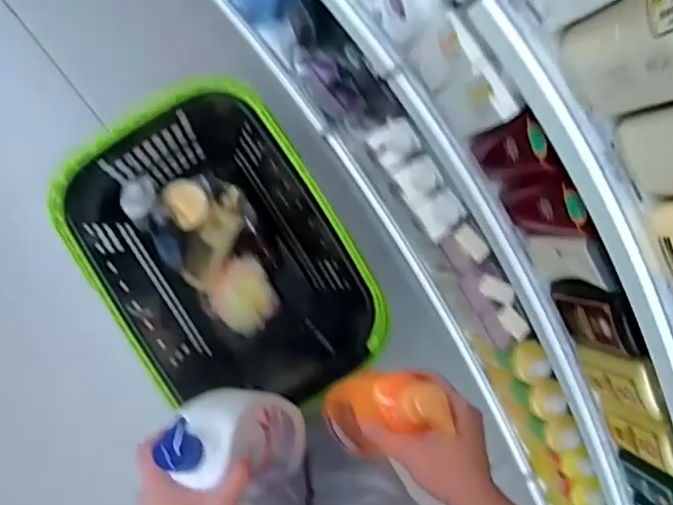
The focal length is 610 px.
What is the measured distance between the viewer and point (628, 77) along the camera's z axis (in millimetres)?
449

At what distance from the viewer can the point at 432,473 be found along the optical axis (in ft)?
1.64

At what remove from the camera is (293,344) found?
49.35 inches

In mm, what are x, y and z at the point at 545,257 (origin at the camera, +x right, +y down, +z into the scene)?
(300, -5, 834)

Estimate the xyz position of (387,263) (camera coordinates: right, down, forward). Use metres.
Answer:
(0.111, 0.021, 1.329)

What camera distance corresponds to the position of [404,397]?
1.701 ft

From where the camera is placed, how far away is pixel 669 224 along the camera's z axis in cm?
51.3

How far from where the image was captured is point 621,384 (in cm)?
78.5

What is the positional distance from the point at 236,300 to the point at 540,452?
69.0 centimetres

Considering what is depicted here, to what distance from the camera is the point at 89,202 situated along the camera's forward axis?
0.98m

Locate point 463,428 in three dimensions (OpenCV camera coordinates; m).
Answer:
(0.116, 0.150, 0.515)

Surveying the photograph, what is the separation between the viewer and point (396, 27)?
2.549 feet

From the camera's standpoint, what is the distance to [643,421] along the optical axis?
776 mm
